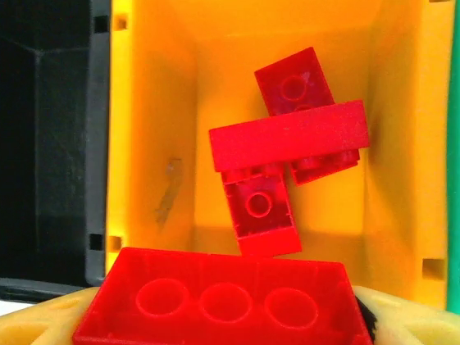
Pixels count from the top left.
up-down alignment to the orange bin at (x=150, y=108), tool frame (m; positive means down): -0.039
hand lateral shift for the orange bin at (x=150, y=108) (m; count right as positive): -0.032
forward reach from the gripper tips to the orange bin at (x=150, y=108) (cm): 7.3
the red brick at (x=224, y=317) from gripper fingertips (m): 0.018
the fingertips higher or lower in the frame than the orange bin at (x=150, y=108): lower
